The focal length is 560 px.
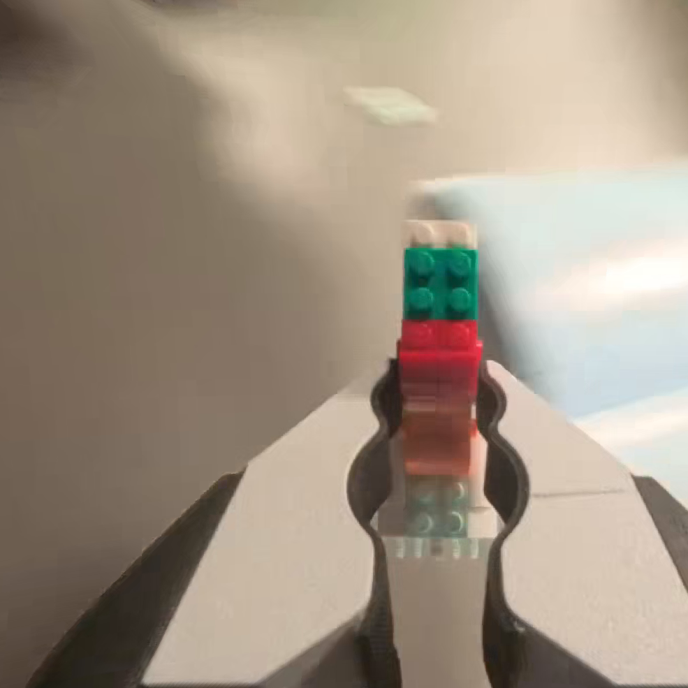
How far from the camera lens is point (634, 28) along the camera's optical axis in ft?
1.189

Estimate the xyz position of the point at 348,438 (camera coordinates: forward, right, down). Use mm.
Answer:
(104, 1, 18)

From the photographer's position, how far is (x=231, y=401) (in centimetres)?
20.0

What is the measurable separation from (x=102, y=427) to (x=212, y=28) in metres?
0.182

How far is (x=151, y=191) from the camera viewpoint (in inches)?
9.10

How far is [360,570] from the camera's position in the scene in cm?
7.5

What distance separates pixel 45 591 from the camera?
166mm

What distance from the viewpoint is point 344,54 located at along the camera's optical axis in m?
0.286

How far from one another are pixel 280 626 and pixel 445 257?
8.4 cm

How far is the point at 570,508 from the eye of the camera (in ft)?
0.265

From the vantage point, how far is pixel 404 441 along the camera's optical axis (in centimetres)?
13.4

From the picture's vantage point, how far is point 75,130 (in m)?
0.235

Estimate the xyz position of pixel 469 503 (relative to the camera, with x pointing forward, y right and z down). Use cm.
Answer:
(13.3, 3.1, 4.0)

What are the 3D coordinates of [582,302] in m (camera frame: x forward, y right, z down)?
(0.222, 0.099, -0.016)
